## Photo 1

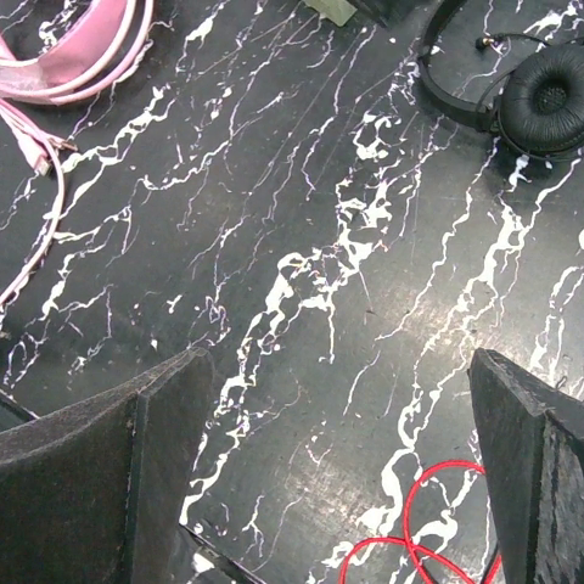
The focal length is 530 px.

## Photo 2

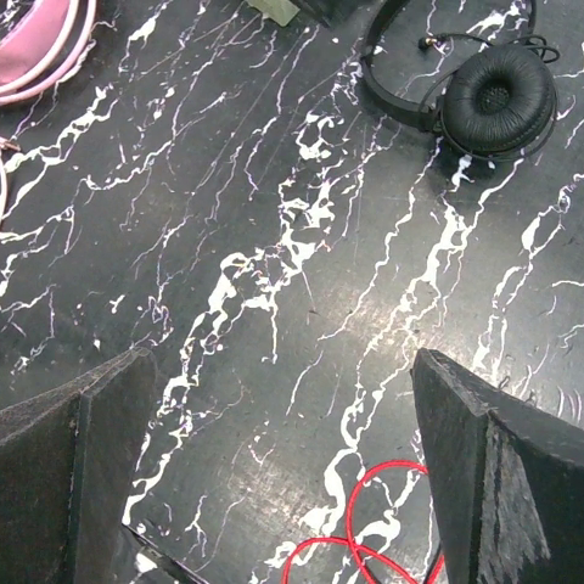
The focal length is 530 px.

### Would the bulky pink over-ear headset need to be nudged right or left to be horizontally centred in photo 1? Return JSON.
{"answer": "right"}

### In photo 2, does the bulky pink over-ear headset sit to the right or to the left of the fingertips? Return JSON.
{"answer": "left"}

